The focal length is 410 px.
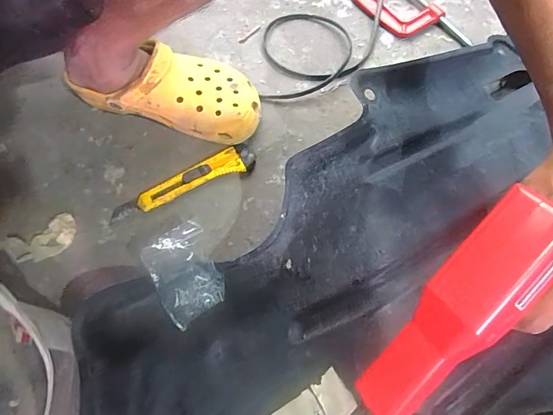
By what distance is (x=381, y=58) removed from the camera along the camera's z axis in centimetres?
57.9

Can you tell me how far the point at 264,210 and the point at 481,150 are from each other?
25.6 centimetres

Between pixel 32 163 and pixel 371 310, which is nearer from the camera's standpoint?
pixel 371 310

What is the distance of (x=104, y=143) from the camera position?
55.4 cm

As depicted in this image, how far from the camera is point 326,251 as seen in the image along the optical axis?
387 mm

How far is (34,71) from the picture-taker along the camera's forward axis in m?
0.661

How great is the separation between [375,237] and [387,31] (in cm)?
38.3

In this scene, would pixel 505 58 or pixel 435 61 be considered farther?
pixel 505 58

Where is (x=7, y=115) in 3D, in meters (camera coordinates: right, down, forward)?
(-0.411, -0.148, 0.672)

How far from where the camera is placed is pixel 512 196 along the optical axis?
0.231 m

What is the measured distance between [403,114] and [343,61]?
18.9 cm

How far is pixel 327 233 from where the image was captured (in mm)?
389

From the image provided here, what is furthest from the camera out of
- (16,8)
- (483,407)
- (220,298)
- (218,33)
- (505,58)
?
(218,33)

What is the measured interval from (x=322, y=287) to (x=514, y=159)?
0.244 metres

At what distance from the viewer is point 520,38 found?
277 millimetres

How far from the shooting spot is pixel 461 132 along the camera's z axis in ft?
1.409

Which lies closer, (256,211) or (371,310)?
(371,310)

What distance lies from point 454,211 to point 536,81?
0.144 m

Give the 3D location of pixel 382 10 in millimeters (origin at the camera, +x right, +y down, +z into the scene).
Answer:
(170, -313, 597)

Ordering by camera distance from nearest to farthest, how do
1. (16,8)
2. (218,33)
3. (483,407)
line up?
(483,407)
(16,8)
(218,33)

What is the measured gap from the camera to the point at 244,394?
36.6 cm

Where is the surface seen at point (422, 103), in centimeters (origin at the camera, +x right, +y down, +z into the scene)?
(16.6, -11.8, 43.4)

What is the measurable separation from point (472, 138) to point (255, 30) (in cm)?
36.9
